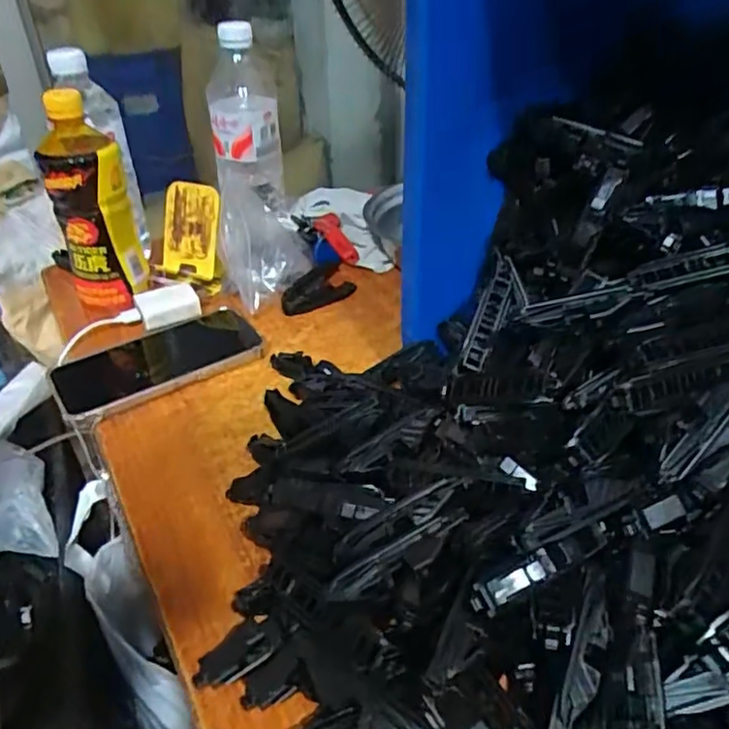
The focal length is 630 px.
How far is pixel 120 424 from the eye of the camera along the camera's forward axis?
47.5cm

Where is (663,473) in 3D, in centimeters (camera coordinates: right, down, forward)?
(14.4, 5.2, 30.1)

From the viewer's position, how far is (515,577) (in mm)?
275

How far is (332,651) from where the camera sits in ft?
0.983

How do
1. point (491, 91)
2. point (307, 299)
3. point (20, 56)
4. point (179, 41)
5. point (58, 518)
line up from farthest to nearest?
point (179, 41) → point (20, 56) → point (58, 518) → point (307, 299) → point (491, 91)

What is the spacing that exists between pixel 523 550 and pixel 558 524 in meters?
0.020

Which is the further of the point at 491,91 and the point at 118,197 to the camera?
the point at 118,197

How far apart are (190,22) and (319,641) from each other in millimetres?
1874

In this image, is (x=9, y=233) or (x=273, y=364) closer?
(x=273, y=364)

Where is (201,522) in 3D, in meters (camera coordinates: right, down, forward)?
(-0.103, 0.100, 0.397)

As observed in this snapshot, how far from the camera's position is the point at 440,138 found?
1.363ft

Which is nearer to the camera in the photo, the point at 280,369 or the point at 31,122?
the point at 280,369

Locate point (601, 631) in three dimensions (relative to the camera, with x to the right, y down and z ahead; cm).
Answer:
(10.8, 12.1, 28.4)

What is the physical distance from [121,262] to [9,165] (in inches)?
33.37

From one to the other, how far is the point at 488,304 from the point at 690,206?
0.140 meters

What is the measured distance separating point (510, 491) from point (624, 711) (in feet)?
0.353

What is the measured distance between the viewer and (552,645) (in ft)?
0.895

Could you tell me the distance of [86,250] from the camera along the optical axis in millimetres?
562

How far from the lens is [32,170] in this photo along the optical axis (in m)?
1.222

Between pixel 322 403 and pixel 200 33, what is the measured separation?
64.39 inches

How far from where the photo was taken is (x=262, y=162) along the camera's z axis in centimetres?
64.7

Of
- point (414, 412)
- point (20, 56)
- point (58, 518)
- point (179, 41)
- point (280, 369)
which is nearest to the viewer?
point (414, 412)

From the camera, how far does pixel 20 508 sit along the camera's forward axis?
778 mm
